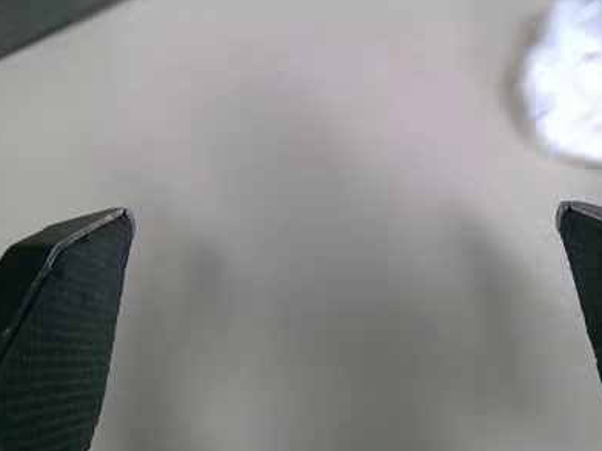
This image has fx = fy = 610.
Prompt: camera to the surface at (25, 279) distance pls
[A] 0.068 m
[B] 0.133 m
Response: [A] 0.068 m

Prompt: What depth would a depth sensor at the camera report for the surface at (570, 262)?
[A] 0.034 m
[B] 0.099 m
[C] 0.058 m
Response: [B] 0.099 m

Prompt: Which is farther from the spot the photo was taken from, the surface at (551, 68) or the surface at (80, 223)?
[A] the surface at (551, 68)
[B] the surface at (80, 223)
Response: [A] the surface at (551, 68)

